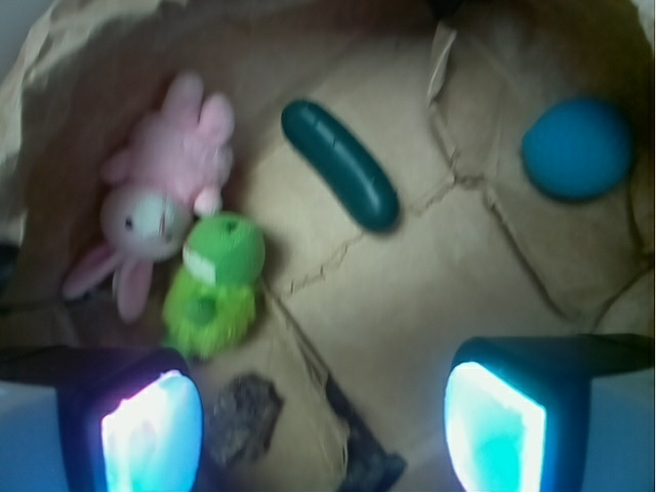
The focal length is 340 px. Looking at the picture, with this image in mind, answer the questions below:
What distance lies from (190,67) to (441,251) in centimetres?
14.1

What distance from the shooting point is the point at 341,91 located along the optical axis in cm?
17.3

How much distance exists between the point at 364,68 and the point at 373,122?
3.0cm

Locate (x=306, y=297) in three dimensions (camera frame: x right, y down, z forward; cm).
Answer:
(-0.2, 2.4, 17.2)

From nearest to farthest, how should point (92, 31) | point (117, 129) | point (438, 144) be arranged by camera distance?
point (92, 31) < point (117, 129) < point (438, 144)

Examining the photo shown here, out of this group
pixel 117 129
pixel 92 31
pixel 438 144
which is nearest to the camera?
pixel 92 31

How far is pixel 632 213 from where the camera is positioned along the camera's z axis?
147 millimetres

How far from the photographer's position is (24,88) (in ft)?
0.278

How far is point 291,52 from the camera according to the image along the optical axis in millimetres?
162

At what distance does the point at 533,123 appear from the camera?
0.515 ft

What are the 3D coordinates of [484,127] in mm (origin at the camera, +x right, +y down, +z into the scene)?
(83, -59, 159)

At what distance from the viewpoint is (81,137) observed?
12.1 centimetres

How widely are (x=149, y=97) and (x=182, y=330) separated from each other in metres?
0.101

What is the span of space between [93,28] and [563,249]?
0.198 meters

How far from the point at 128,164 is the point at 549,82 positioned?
198 mm

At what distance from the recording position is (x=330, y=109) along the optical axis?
0.568 ft

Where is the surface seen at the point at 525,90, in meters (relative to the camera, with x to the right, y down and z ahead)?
(0.104, -0.078, 0.156)

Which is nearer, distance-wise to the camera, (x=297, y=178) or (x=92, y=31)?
(x=92, y=31)

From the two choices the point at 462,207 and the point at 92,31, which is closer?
the point at 92,31

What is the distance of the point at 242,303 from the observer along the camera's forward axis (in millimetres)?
151

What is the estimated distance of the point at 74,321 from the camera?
15.6 centimetres
